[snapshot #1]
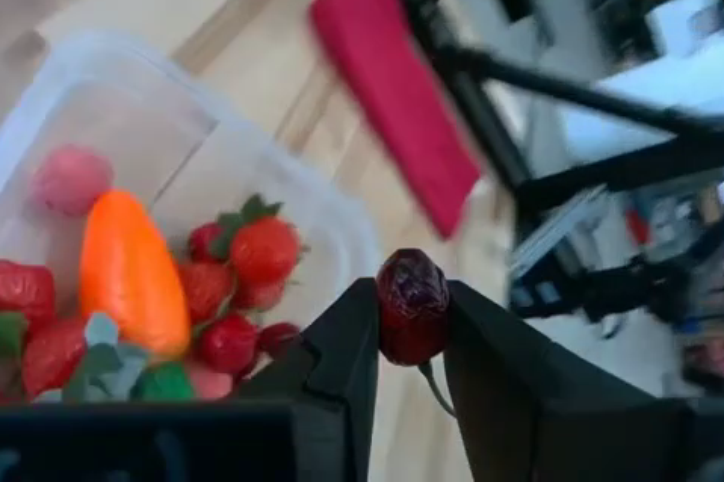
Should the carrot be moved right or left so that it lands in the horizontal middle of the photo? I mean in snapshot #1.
right

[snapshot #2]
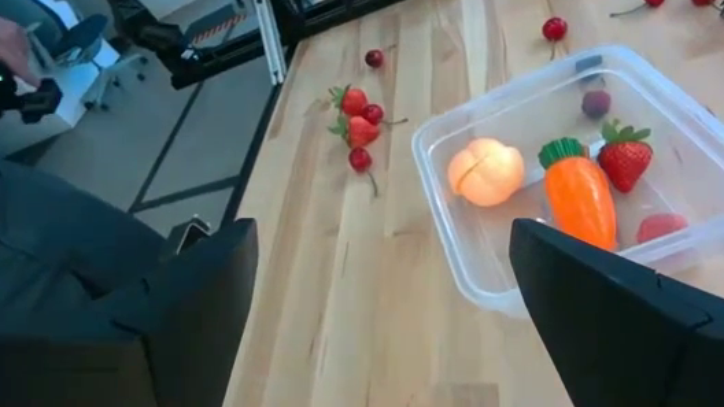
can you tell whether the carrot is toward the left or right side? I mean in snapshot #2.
right

